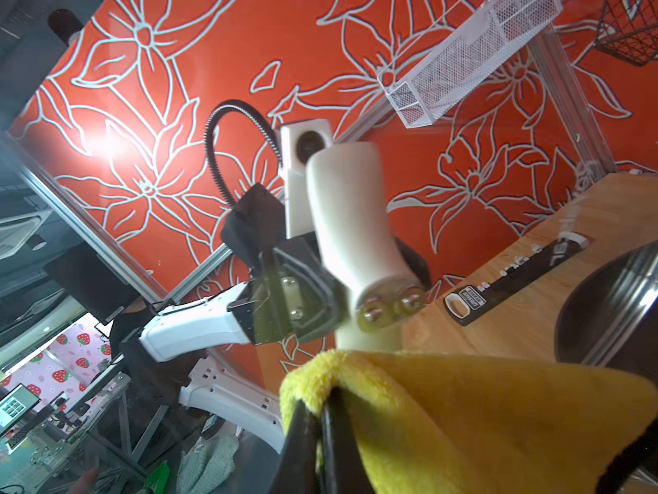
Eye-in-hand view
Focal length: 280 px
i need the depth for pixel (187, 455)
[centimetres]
83.2 cm

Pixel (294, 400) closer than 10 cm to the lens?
Yes

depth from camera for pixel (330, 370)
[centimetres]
8.3 cm

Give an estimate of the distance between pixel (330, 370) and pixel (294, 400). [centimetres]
1.5 cm

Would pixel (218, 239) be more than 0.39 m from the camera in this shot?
Yes

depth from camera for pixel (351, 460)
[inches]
2.6 in

